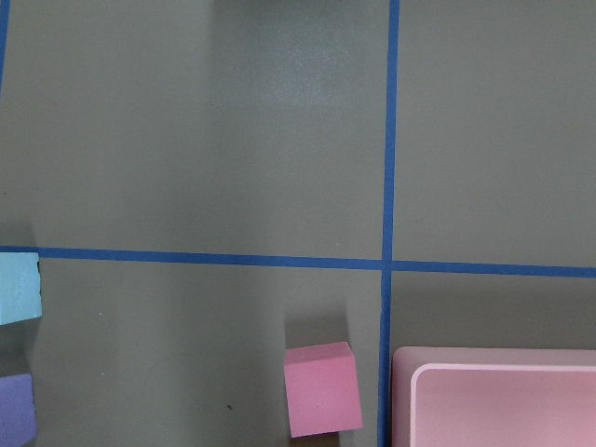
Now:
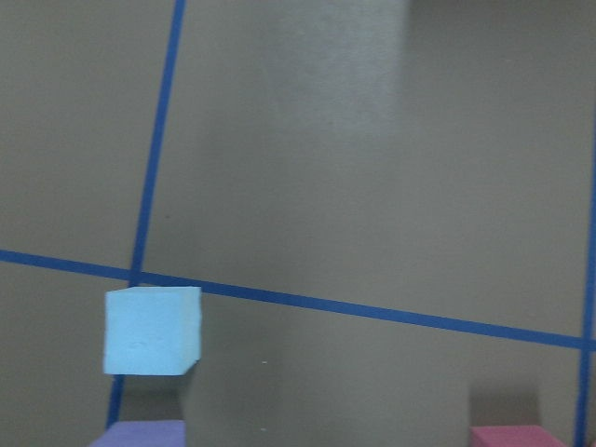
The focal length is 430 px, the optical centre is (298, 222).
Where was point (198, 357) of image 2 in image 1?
[38, 314]
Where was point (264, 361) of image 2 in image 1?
[104, 314]
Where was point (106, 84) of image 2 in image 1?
out of view
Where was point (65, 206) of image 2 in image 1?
out of view
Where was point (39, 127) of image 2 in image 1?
out of view
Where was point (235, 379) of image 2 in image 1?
[77, 333]
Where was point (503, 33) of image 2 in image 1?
out of view
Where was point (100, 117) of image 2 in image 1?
out of view
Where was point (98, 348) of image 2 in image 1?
out of view
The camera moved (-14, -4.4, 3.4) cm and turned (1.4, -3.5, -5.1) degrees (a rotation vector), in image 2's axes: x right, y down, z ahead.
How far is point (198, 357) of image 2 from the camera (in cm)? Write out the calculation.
Same point in image 1: (38, 314)
Lens distortion: small
Corrected for the turn = (38, 314) rotated by (-1.4, 3.5, 5.1) degrees = (64, 300)
Shift in x = 64 - 198 = -134 px
Pixels from centre = 64 - 298 = -234 px
Depth = (focal length * move right - pixels from centre * move ahead) / shift = (430 * (-14) - (-234) * 3.4) / (-134) = (-6020 - (-795.6)) / (-134) = -5224.4 / (-134) = 39.0 cm
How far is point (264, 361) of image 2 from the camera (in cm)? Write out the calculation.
Same point in image 1: (104, 314)
Lens distortion: small
Corrected for the turn = (104, 314) rotated by (-1.4, 3.5, 5.1) degrees = (126, 306)
Shift in x = 126 - 264 = -138 px
Pixels from centre = 126 - 298 = -172 px
Depth = (focal length * move right - pixels from centre * move ahead) / shift = (430 * (-14) - (-172) * 3.4) / (-138) = (-6020 - (-584.8)) / (-138) = -5435.2 / (-138) = 39.4 cm
